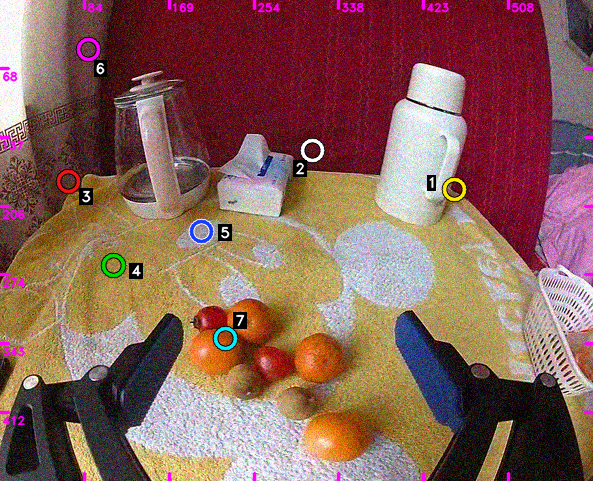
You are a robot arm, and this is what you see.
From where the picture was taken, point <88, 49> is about 50.9 cm away.
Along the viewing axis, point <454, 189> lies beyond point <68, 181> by 23.4 cm.
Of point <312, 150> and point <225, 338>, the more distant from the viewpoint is point <312, 150>.
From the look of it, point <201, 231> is 34.9 cm from the camera.
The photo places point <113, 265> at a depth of 27.7 cm.
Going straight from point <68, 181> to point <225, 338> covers 74.2 cm.
